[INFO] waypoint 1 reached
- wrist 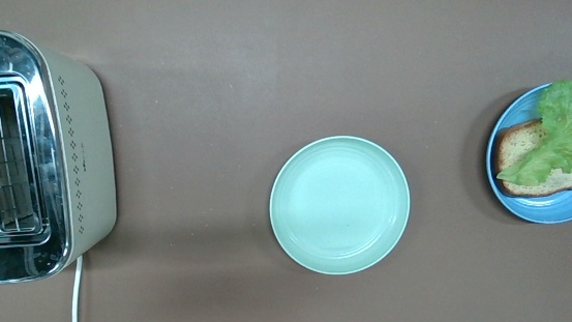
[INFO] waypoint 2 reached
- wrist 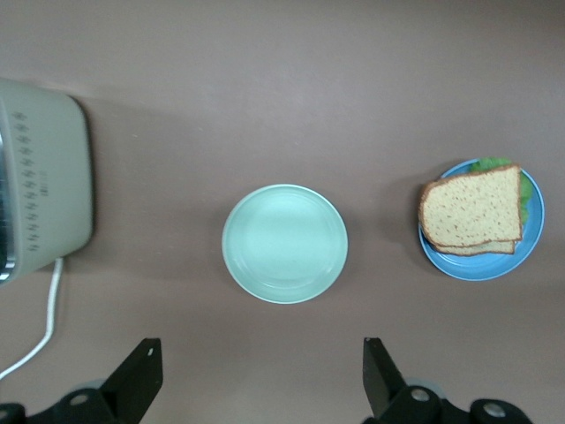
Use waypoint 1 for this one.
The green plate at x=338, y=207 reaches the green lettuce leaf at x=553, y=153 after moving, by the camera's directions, 28.3 cm right, 7.3 cm up and 4.1 cm back.
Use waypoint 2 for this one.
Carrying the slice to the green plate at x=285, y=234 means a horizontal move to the left in the frame.
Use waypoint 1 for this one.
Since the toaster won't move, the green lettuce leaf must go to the left in the image to meet it.
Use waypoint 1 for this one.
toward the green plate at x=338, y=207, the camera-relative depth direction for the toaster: farther
